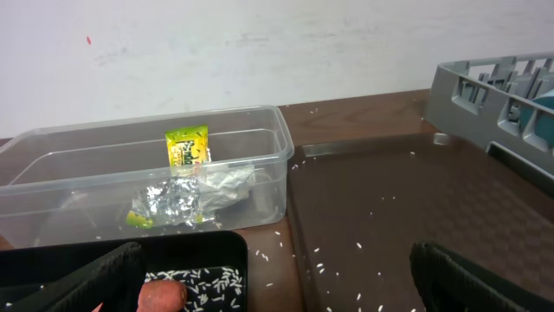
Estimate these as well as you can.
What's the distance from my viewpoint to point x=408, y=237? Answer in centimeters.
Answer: Close to 29.7 cm.
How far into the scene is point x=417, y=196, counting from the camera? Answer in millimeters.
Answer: Somewhere near 351 mm.
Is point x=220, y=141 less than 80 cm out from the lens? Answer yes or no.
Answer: Yes.
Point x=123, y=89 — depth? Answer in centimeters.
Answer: Around 55.2 cm.
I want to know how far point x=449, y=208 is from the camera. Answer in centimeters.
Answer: Roughly 33.0 cm.
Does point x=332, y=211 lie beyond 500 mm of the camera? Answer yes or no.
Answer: No.
